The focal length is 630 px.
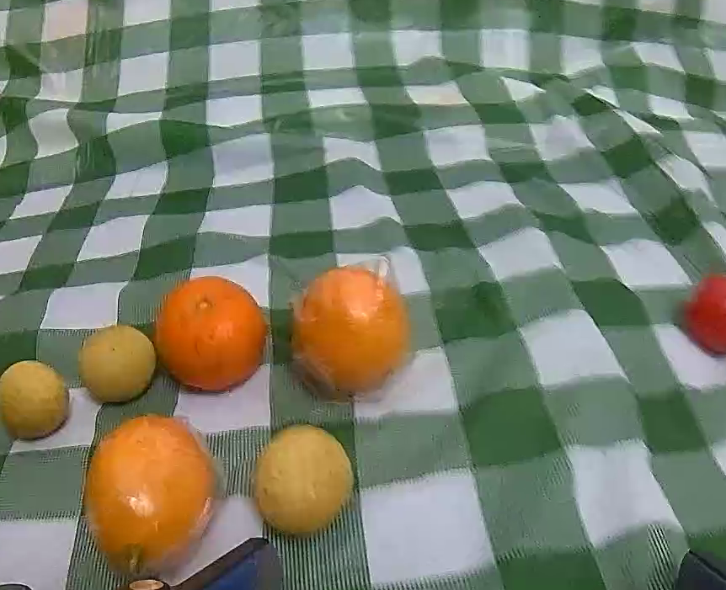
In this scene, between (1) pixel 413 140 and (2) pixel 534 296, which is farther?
(1) pixel 413 140

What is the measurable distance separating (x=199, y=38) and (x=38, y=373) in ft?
0.931

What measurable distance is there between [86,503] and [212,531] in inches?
1.36

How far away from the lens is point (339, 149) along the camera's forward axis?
13.18 inches

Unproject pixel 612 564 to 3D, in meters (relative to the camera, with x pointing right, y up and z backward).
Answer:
(0.061, -0.066, -0.136)

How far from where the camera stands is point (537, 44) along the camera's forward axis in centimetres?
40.8

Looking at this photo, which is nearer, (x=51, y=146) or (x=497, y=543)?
(x=497, y=543)

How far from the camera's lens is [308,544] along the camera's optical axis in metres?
0.150

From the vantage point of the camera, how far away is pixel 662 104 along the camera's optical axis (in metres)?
0.387

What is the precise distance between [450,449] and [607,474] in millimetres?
45

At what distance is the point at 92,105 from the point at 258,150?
0.439 ft

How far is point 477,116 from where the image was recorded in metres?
0.358

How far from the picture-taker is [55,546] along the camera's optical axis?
150 millimetres

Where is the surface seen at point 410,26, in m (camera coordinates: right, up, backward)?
(0.025, 0.186, -0.407)

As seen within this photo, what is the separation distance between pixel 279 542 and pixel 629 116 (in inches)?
12.19

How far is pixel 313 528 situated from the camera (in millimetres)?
149

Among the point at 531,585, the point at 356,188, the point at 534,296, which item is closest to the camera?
the point at 531,585

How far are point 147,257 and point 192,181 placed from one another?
7.3 centimetres

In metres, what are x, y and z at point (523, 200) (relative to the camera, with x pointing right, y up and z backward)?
(0.074, 0.046, -0.289)

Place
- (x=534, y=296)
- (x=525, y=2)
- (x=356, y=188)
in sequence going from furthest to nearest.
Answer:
(x=525, y=2), (x=356, y=188), (x=534, y=296)

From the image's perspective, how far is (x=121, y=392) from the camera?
0.194 m

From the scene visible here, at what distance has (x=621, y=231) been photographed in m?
0.268
